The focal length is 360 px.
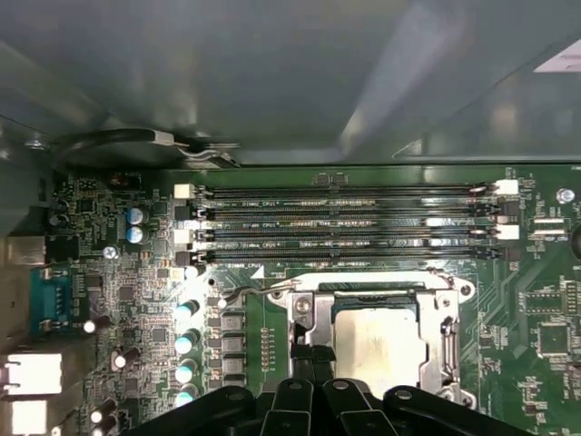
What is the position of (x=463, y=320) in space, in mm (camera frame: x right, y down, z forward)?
(88, 49, 181)

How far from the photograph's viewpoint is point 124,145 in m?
0.139

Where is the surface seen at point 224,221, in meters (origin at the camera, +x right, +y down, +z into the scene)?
(-0.032, -0.001, 0.178)

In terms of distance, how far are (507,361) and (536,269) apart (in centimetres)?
4.9

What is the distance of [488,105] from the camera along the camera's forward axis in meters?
0.102

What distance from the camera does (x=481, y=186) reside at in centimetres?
17.2

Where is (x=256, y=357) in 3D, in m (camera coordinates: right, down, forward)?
(-0.016, 0.067, 0.179)

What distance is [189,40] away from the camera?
0.236ft

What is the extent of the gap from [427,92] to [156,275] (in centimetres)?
14.7

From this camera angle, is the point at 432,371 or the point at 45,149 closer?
the point at 45,149

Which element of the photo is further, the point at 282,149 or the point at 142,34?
the point at 282,149

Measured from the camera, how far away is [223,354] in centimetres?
17.7

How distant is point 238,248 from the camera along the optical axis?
0.179 metres

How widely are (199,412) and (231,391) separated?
1.4 centimetres

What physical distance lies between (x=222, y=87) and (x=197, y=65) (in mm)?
13

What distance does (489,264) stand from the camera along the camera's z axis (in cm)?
18.1

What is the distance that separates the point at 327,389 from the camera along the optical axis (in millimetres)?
114

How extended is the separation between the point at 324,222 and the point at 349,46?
112 millimetres

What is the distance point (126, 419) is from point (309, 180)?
5.80 inches

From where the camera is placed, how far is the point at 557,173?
18.2 cm

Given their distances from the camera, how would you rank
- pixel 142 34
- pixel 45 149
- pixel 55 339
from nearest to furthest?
pixel 142 34 < pixel 45 149 < pixel 55 339

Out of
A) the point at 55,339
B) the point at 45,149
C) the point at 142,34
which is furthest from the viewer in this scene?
the point at 55,339

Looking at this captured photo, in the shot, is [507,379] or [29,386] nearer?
[29,386]
